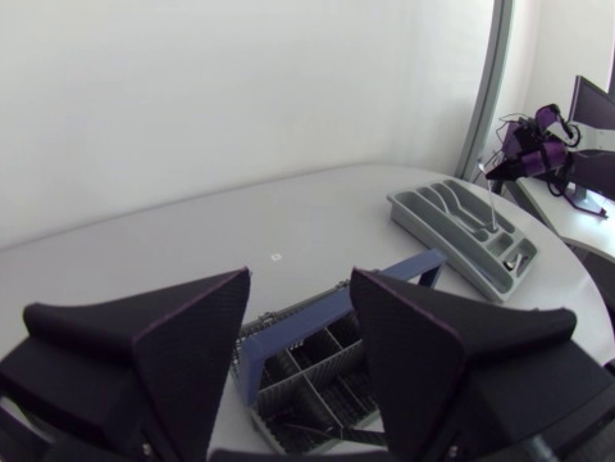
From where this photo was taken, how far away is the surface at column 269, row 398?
24.8 centimetres or so.
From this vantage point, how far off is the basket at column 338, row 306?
It's roughly 20.1 centimetres from the lens.
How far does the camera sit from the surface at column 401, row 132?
The surface at column 401, row 132 sits about 97.3 centimetres away.
